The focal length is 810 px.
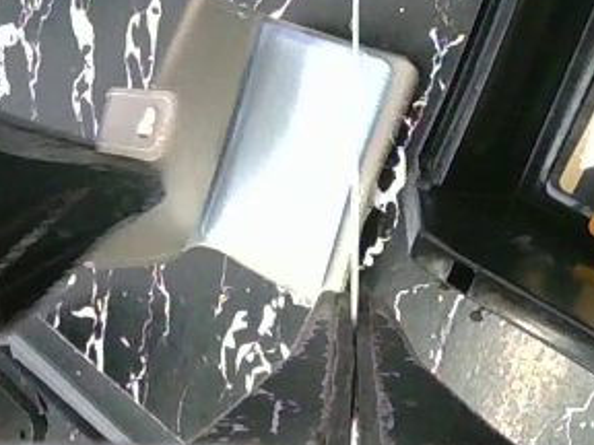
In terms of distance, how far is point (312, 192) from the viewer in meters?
0.324

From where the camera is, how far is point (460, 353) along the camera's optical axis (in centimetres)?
30.2

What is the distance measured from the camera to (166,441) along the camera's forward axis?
0.426 m

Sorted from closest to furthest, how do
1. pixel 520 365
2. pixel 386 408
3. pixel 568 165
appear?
pixel 386 408 → pixel 568 165 → pixel 520 365

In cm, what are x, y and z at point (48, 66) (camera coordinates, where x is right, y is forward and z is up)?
(-14.3, 47.9, 9.0)

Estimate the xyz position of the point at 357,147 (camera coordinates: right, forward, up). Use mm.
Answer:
(24, 313, 29)

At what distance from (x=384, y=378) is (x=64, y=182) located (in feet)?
0.584

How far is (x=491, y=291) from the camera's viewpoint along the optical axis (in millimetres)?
203

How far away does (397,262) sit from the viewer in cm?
31.9

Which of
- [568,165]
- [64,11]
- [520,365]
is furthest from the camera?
[64,11]

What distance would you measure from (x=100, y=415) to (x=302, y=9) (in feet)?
0.850

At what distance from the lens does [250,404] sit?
9.5 centimetres

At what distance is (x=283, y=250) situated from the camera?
1.099 ft

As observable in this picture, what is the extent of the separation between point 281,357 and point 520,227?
0.152 m

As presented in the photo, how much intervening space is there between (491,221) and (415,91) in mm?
84

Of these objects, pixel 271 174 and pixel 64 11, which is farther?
pixel 64 11

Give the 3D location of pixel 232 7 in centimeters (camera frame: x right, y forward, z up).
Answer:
(-2.5, 32.0, 8.5)

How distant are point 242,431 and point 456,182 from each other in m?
0.182

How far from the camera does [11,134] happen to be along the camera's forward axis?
9.28 inches

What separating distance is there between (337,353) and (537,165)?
17.8cm

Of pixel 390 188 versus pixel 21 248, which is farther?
pixel 390 188

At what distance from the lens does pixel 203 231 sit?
352 mm

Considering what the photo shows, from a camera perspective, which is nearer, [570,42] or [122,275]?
[570,42]
